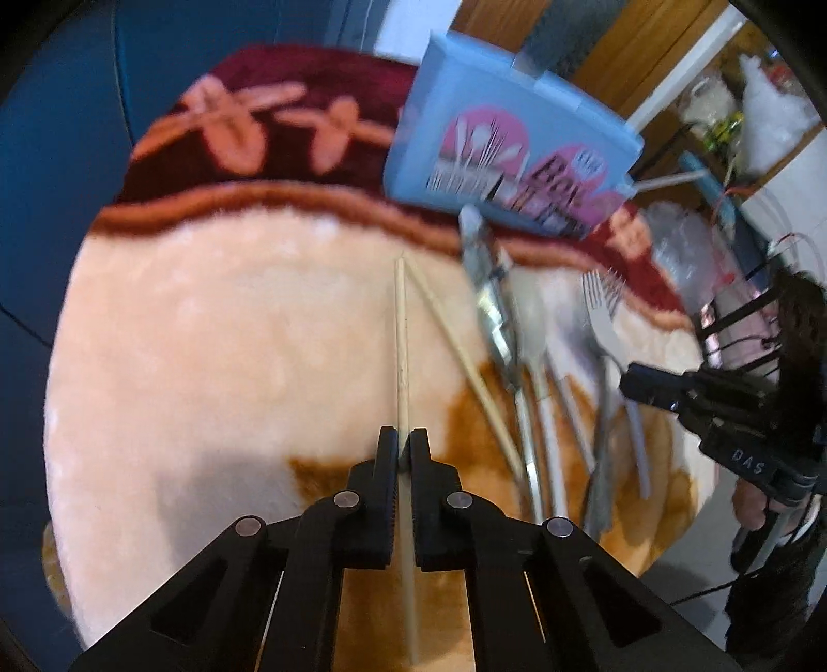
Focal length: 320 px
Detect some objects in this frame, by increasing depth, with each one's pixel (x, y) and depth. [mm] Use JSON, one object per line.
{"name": "light blue plastic box", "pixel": [540, 155], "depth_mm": 153}
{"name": "metal tongs", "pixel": [496, 311], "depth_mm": 165}
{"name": "metal spoon", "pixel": [530, 306], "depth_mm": 169}

